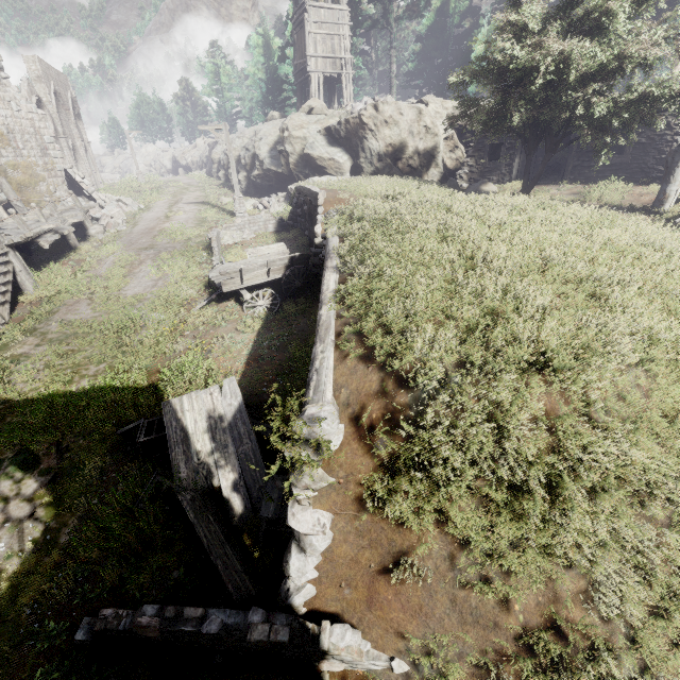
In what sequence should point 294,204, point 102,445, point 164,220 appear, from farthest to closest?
point 164,220
point 294,204
point 102,445

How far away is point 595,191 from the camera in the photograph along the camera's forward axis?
1360 centimetres

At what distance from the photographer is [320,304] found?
5148 millimetres

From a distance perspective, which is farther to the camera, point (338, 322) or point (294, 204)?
point (294, 204)

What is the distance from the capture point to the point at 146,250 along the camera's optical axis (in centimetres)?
1550

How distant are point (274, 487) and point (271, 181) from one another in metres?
22.7

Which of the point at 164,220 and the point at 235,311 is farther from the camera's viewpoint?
the point at 164,220

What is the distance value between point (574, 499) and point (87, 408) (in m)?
8.69

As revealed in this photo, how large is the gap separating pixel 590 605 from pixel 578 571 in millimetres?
431

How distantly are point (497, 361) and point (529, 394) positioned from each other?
413 millimetres

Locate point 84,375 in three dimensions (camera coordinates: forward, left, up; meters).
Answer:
(8.29, 6.23, -0.87)

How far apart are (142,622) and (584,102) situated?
16.1 m

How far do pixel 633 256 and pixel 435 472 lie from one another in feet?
13.8

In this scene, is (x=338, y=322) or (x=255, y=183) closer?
(x=338, y=322)

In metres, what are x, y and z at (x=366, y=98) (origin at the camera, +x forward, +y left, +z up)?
(21.30, -1.63, 15.14)

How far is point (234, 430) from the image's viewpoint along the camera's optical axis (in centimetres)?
601

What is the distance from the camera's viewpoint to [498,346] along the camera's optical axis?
11.1ft

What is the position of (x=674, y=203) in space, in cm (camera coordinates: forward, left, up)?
(1203, -1182, 483)

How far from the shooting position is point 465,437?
313cm

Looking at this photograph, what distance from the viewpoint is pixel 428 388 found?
10.5 ft

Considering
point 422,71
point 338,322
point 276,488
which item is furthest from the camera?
point 422,71

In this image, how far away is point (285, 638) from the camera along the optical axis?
3.45 metres

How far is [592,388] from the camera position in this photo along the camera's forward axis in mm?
3162
